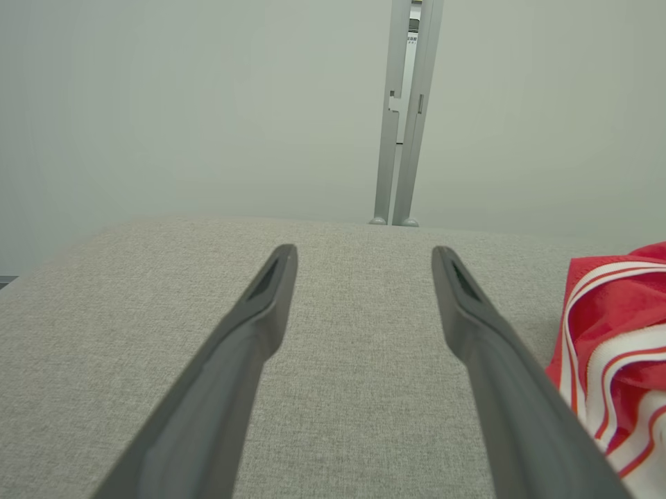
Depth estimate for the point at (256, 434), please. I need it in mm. around 204 mm
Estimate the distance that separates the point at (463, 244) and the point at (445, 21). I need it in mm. around 419 mm
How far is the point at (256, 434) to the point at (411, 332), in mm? around 133 mm
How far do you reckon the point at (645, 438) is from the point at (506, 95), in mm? around 607 mm
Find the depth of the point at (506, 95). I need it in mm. around 607 mm
